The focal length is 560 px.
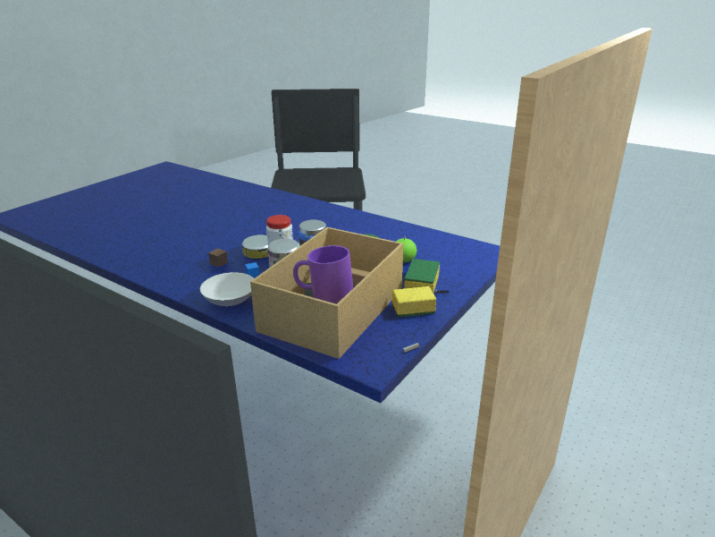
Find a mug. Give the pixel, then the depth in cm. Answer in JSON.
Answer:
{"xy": [328, 275], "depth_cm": 108.2}

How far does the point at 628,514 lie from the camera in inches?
61.39

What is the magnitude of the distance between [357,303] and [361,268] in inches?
9.76

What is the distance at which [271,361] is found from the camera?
2.182 m

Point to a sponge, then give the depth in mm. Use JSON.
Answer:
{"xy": [414, 302], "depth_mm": 1192}

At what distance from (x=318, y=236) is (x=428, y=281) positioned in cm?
27.6

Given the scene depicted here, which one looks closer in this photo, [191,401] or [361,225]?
[191,401]

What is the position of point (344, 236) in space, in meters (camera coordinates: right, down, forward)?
(-0.031, -0.075, 1.319)

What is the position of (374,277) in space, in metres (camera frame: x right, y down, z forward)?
(0.034, 0.019, 1.146)

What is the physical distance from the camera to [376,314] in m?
1.204

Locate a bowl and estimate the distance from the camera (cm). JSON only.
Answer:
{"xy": [227, 288], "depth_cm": 130.4}

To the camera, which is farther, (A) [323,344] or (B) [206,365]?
(A) [323,344]

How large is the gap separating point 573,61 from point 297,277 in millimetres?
643

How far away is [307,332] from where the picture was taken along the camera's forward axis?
1088 mm

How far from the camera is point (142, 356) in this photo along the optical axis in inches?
27.24

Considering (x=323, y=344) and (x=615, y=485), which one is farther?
(x=615, y=485)

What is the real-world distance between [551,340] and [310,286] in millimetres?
500

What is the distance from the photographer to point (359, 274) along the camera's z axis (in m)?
1.221

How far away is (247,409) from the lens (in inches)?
76.46

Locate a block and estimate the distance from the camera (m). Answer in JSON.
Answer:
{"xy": [218, 258], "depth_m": 1.405}

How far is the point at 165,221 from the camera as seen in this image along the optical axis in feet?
5.504
